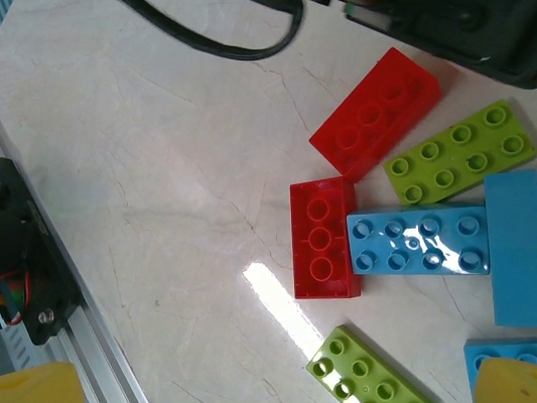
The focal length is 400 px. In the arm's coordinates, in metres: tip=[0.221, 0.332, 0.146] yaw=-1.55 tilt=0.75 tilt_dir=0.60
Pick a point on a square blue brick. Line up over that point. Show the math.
Square blue brick: at (441, 240)
Spot straight below the gripper: (392, 329)
Error right in the picture ≈ 0.030 m
Error up in the picture ≈ 0.043 m
Picture right, in the arm's axes = (cos(yaw), sin(yaw)) = (cos(-1.55), sin(-1.55)) = (0.021, -1.000)
Picture up, in the arm's axes = (-sin(yaw), cos(yaw)) = (1.000, 0.021)
Move = error right × picture right + error up × picture up = 0.030 × (0.021, -1.000) + 0.043 × (1.000, 0.021) = (0.044, -0.029) m
Target = tip + move = (0.221, 0.332) + (0.044, -0.029) = (0.265, 0.303) m
Length of the move = √(0.044² + (-0.029)²) = 0.053 m
Lined up to begin with (within 0.02 m)? 0.053 ≥ 0.02, so no
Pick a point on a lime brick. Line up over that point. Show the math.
Lime brick: at (489, 142)
Spot straight below the gripper: (392, 329)
Error right in the picture ≈ 0.053 m
Error up in the picture ≈ 0.090 m
Picture right, in the arm's axes = (cos(yaw), sin(yaw)) = (cos(-1.55), sin(-1.55)) = (0.021, -1.000)
Picture up, in the arm's axes = (-sin(yaw), cos(yaw)) = (1.000, 0.021)
Move = error right × picture right + error up × picture up = 0.053 × (0.021, -1.000) + 0.090 × (1.000, 0.021) = (0.091, -0.051) m
Target = tip + move = (0.221, 0.332) + (0.091, -0.051) = (0.312, 0.281) m
Length of the move = √(0.091² + (-0.051)²) = 0.104 m
Lined up to begin with (within 0.02 m)? 0.104 ≥ 0.02, so no
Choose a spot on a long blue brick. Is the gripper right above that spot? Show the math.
Long blue brick: at (522, 268)
Spot straight below the gripper: (392, 329)
Error right in the picture ≈ 0.060 m
Error up in the picture ≈ 0.029 m
Picture right, in the arm's axes = (cos(yaw), sin(yaw)) = (cos(-1.55), sin(-1.55)) = (0.021, -1.000)
Picture up, in the arm's axes = (-sin(yaw), cos(yaw)) = (1.000, 0.021)
Move = error right × picture right + error up × picture up = 0.060 × (0.021, -1.000) + 0.029 × (1.000, 0.021) = (0.030, -0.059) m
Target = tip + move = (0.221, 0.332) + (0.030, -0.059) = (0.251, 0.273) m
Length of the move = √(0.030² + (-0.059)²) = 0.066 m
Lined up (within 0.02 m)? 0.066 ≥ 0.02, so no
